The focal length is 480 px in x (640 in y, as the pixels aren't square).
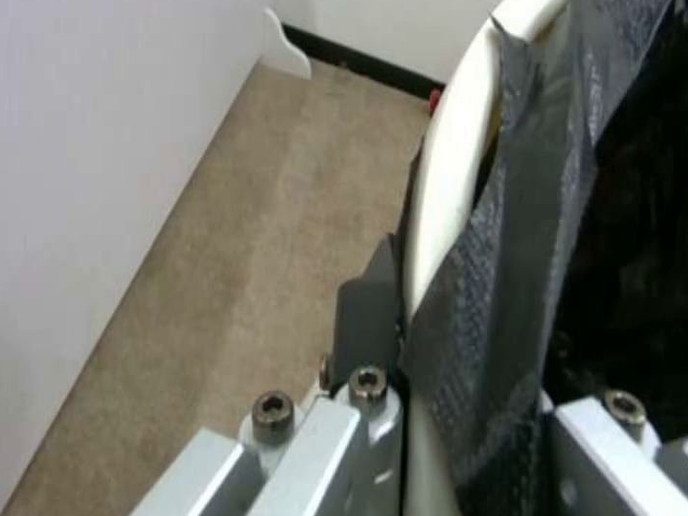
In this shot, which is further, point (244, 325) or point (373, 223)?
point (373, 223)

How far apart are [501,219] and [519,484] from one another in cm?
4.2

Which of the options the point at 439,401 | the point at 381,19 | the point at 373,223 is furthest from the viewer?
the point at 381,19

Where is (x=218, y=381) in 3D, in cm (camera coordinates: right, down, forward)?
(-16.4, 12.1, 63.0)

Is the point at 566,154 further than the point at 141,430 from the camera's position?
No

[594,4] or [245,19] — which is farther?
[245,19]

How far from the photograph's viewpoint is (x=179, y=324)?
2.189 ft

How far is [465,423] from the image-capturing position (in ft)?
0.30

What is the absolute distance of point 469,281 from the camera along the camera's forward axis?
0.10 metres

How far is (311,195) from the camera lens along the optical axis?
90.3 cm

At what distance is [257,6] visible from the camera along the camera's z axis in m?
0.98

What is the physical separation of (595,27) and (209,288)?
65.6 cm

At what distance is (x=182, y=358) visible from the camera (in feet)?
2.09

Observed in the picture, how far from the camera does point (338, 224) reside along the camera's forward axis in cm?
87.3

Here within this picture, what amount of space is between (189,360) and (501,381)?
599 mm

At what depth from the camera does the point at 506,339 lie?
0.09 metres

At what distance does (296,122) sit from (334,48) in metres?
0.28

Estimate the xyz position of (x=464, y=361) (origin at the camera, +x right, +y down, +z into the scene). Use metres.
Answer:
(0.024, 0.016, 0.095)

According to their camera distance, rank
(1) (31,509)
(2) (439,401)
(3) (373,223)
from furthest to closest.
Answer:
(3) (373,223) → (1) (31,509) → (2) (439,401)

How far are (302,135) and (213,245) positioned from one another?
0.33 meters

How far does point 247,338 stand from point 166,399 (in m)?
0.13

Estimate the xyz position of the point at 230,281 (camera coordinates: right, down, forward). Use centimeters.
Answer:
(-17.2, 2.6, 73.6)

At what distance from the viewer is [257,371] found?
2.144ft
